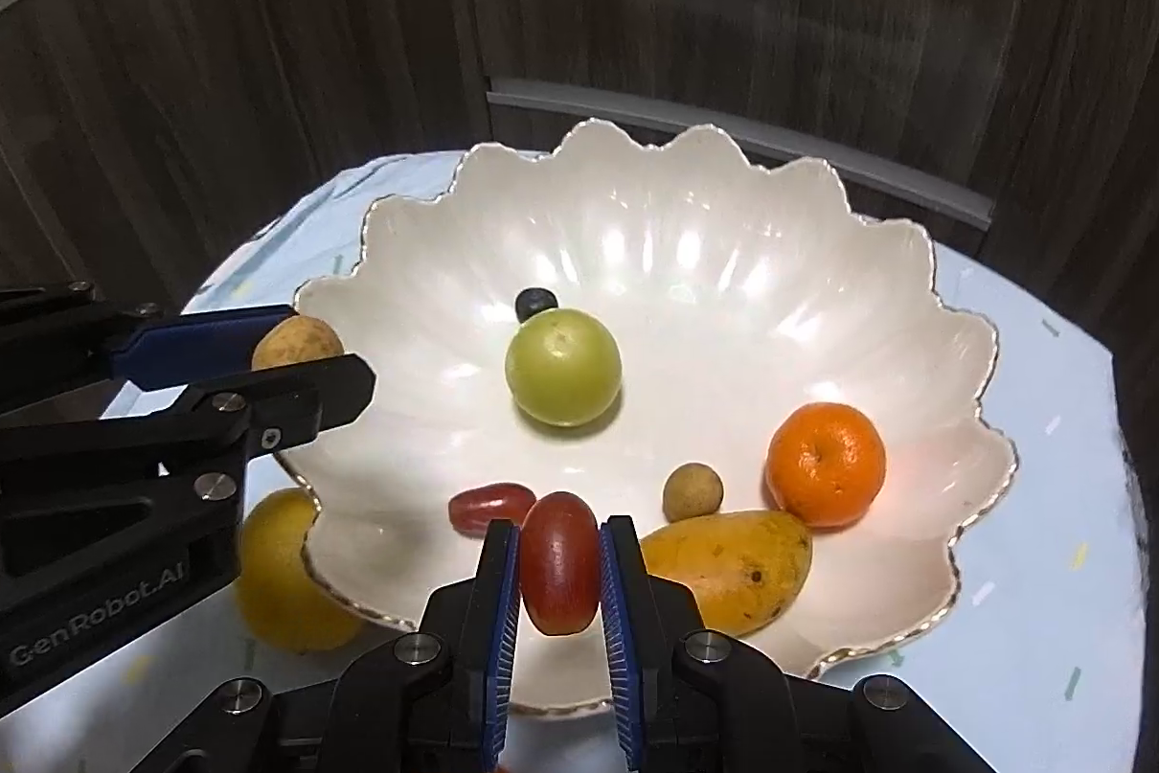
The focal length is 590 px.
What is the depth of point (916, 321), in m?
0.225
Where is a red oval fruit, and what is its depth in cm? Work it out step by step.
Position in the image: (556, 548)
Edge pixels: (558, 492), (558, 634)
Size in the image = 634 − 492 = 142 px
Actual size ≈ 3.0 cm
Distance from the camera = focal length × actual size / size in the image = 590 × 3.0 / 142 = 12.5 cm
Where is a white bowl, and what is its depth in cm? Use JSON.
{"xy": [742, 293], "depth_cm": 28.6}
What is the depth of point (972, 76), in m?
0.375
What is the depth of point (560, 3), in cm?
52.2
